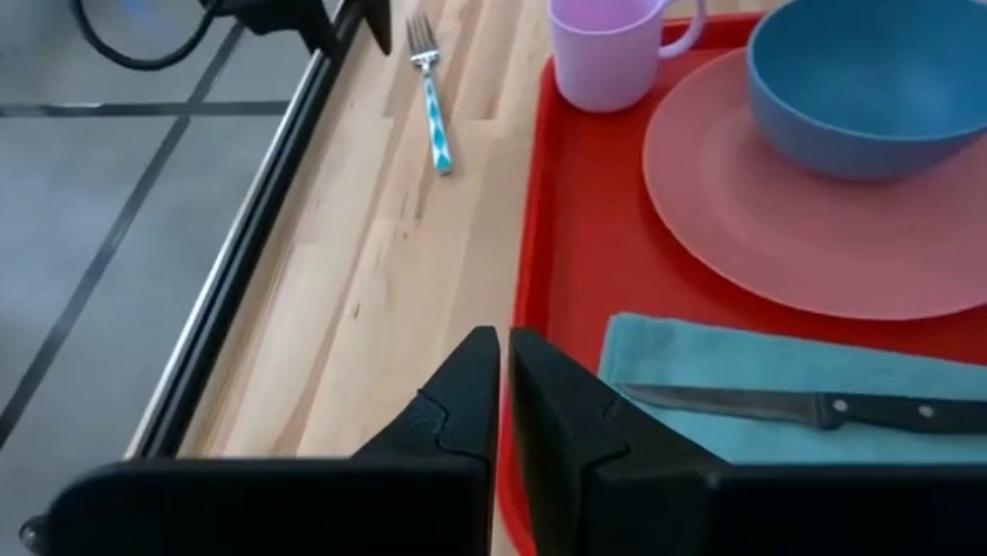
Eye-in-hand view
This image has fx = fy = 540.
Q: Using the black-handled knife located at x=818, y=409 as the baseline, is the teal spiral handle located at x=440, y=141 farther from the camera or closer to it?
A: farther
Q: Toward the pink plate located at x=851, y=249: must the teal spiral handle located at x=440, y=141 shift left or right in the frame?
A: right
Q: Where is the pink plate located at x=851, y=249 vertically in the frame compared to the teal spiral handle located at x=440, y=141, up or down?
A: down
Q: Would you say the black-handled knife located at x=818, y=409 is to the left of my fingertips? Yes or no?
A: no
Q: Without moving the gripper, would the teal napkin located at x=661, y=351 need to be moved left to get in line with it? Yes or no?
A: yes
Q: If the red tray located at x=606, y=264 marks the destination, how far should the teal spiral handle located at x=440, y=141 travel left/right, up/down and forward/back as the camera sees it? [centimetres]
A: 12.4 centimeters right, 10.9 centimeters down and 8.9 centimeters back
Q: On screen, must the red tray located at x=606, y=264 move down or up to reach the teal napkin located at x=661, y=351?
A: down
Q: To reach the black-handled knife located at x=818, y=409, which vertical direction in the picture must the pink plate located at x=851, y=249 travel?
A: down
